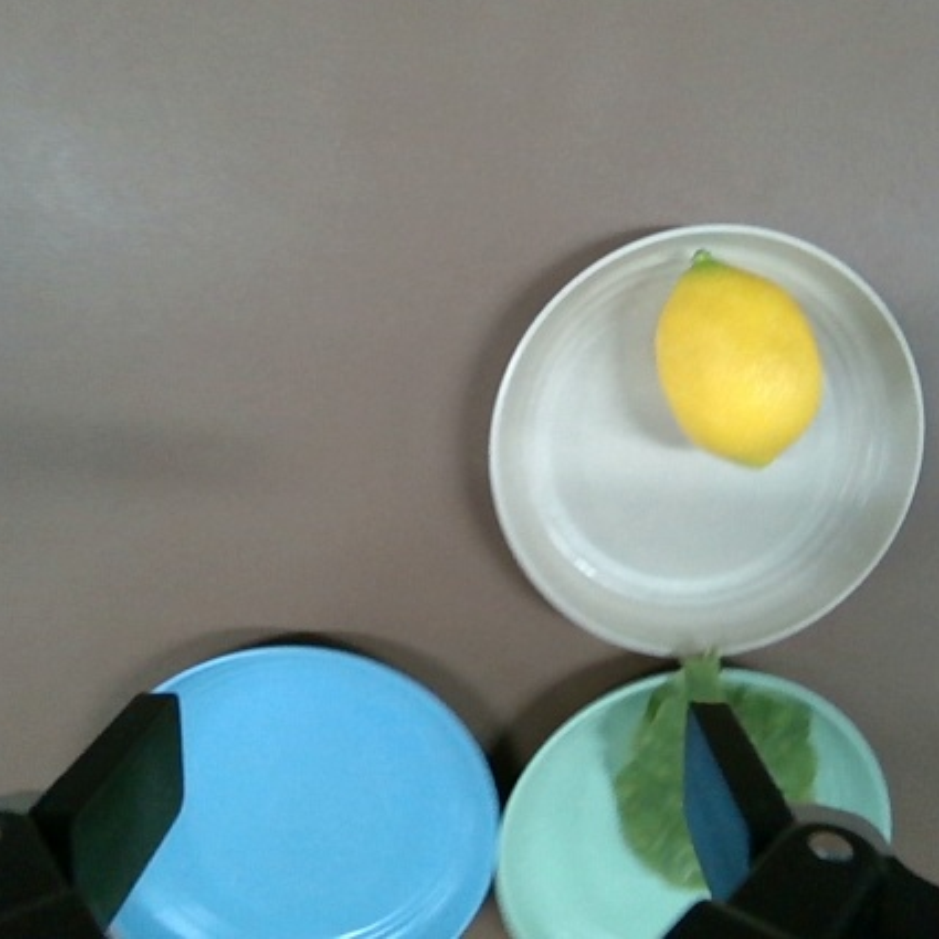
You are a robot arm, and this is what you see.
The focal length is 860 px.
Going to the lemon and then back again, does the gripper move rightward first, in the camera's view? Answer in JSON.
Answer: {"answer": "yes"}
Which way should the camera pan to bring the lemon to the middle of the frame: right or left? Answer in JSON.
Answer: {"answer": "right"}
